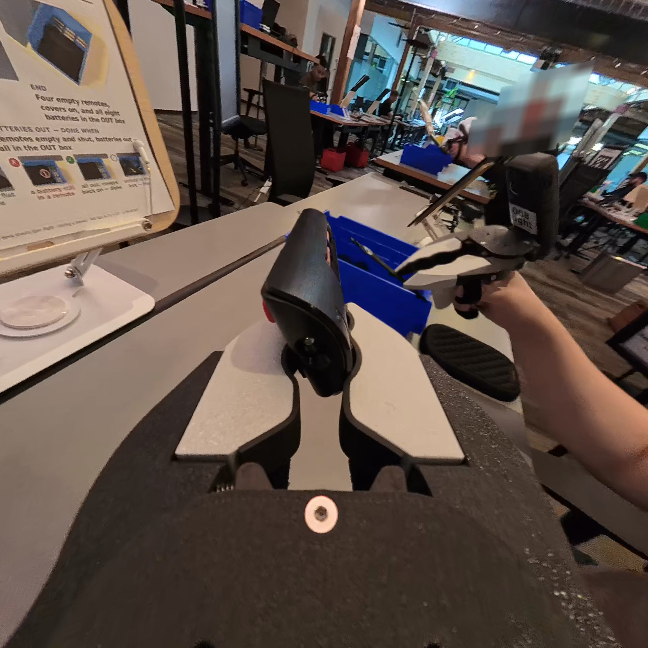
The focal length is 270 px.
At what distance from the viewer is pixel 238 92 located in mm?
892

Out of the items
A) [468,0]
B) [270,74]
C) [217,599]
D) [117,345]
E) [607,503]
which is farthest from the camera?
[270,74]

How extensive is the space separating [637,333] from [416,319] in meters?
0.607

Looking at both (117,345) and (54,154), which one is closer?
(54,154)

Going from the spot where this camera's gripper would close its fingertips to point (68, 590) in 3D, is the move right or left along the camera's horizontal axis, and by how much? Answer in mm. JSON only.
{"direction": "left", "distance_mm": 39}

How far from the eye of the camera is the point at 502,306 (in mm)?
331

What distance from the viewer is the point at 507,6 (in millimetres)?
3925

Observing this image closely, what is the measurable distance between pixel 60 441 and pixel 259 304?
300 millimetres

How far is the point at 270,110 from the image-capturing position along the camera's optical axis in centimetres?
114.1

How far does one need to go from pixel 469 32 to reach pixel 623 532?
7222 millimetres

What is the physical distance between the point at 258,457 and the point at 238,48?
3.930 ft

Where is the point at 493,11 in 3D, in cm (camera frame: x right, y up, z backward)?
(249.3, 460.6, -400.5)

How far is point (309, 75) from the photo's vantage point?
3234mm

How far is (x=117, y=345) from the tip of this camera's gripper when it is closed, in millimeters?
338

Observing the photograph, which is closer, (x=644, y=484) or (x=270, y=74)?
(x=644, y=484)

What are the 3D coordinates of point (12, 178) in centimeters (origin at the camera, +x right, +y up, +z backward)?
(-26.1, 12.2, -22.8)

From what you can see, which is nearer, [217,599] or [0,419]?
[217,599]

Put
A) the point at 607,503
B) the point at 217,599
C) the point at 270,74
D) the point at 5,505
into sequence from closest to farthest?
the point at 217,599 → the point at 5,505 → the point at 607,503 → the point at 270,74

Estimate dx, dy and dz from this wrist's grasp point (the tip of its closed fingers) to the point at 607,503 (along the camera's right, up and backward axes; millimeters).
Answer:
(518, -335, -351)

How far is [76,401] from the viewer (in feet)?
0.949

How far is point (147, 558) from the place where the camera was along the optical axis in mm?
43

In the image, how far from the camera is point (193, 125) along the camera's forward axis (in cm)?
423.4

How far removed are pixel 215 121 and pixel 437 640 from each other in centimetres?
99.0

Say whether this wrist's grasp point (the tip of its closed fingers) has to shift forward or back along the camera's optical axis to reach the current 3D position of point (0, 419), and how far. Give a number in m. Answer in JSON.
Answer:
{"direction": "forward", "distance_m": 0.116}

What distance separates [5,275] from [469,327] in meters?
0.713

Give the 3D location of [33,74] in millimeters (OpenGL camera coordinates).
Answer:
(-246, 212, -230)

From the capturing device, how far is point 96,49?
26.4 centimetres
